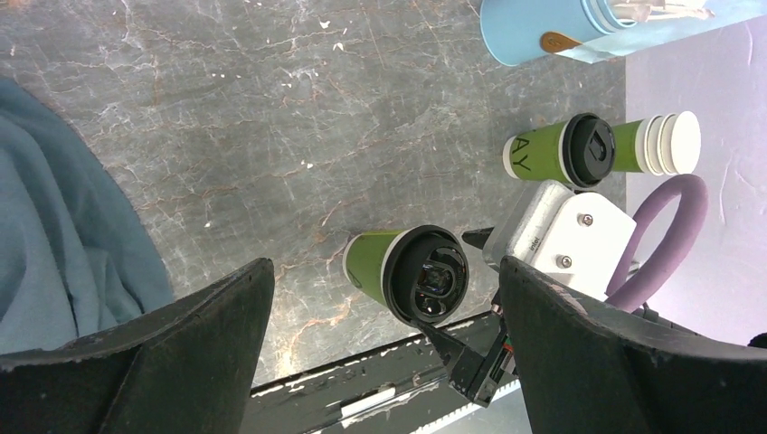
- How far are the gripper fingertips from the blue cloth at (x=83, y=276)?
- 19.8 centimetres
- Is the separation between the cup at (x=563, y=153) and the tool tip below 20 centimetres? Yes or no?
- no
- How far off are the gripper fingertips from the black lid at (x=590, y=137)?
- 38.7 centimetres
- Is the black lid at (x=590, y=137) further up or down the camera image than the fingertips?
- up
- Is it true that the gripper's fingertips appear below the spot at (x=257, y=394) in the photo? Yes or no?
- no
